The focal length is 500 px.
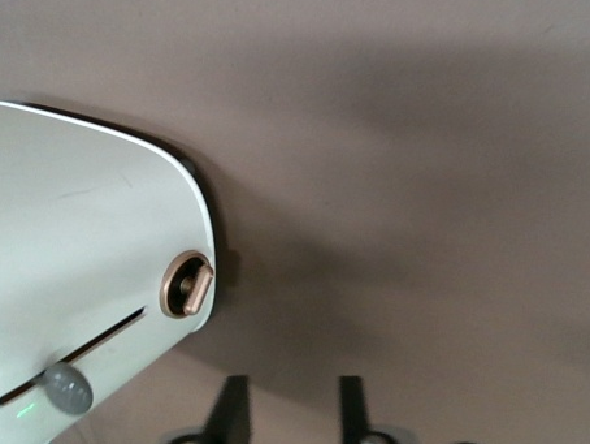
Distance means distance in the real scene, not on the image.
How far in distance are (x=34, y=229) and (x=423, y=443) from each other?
0.777ft

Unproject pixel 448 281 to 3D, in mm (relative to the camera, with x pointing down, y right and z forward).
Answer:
(29, 76, 242)

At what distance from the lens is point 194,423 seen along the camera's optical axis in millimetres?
409

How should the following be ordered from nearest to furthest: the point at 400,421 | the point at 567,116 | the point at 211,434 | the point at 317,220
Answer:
the point at 211,434 → the point at 567,116 → the point at 317,220 → the point at 400,421

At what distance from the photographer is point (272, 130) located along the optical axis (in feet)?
0.859

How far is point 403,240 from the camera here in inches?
9.72

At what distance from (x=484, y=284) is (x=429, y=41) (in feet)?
0.375

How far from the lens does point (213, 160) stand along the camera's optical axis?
0.290 m

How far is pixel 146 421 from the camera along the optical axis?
0.447 meters

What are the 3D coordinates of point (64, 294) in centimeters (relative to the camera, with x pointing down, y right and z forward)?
(3.1, -9.7, 21.7)

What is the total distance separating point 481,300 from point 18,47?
0.328 m

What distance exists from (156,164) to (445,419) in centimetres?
21.2

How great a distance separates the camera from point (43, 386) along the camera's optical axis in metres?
0.213

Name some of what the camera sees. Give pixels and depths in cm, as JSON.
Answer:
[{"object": "coppery round dial", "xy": [187, 284], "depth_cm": 27.5}, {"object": "toaster", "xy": [50, 285], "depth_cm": 21.2}]

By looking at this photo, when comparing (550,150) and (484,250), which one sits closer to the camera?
(550,150)

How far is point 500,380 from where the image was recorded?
248 millimetres

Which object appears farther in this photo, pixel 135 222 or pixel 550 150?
pixel 135 222

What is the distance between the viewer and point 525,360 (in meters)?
0.237
